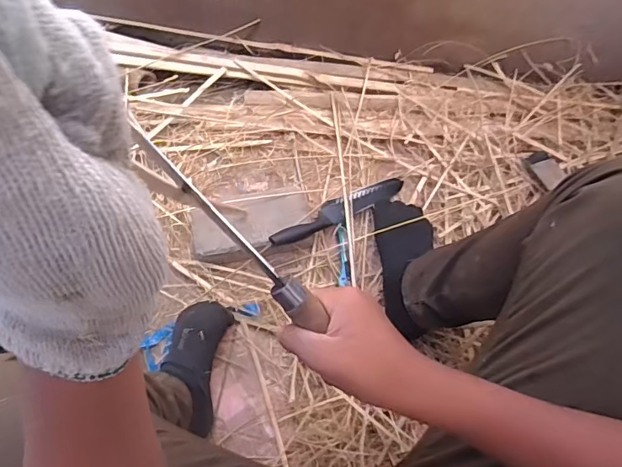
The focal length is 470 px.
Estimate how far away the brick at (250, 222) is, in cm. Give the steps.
Endpoints: (191, 241), (310, 208)
Actual size: about 22.0 cm
Size in the image = sqrt((310 - 191)^2 + (241 - 208)^2) = 123 px
Distance = focal length * actual size / size in the image = 470 * 22.0 / 123 = 84.1 cm
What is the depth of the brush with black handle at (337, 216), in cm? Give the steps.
Endpoints: (268, 238), (402, 185)
Actual size: about 25.9 cm
Size in the image = sqrt((402 - 268)^2 + (238 - 185)^2) = 144 px
Distance = focal length * actual size / size in the image = 470 * 25.9 / 144 = 84.5 cm
